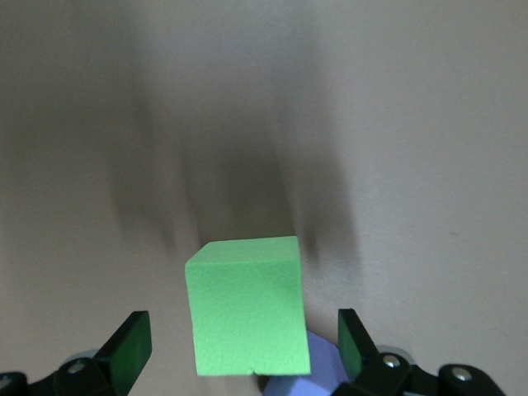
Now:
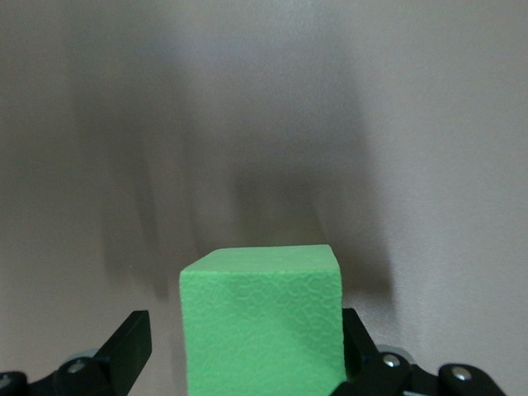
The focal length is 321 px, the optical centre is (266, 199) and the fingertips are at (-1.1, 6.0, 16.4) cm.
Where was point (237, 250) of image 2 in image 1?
[225, 242]
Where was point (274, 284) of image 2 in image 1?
[254, 270]
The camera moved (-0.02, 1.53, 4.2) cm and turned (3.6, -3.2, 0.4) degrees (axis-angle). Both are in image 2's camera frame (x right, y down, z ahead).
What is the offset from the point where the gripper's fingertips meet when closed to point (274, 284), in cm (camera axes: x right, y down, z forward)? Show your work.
Match in image 1: (254, 270)
Lens distortion: small, but the shift is too small to rely on once the turn is undone
Estimated depth ≈ 10.8 cm
Right of the camera = (x - centre x) × depth / focal length = (274 - 266) × 10.8 / 321 = 0.3 cm
Down from the camera = (y - centre y) × depth / focal length = (284 - 199) × 10.8 / 321 = 2.9 cm
Offset = (right, down, depth) - fingertips = (0.3, 2.9, 10.8) - (-1.1, 6.0, 16.4) = (1.4, -3.1, -5.6) cm
Would the fingertips close on that exact spot? no
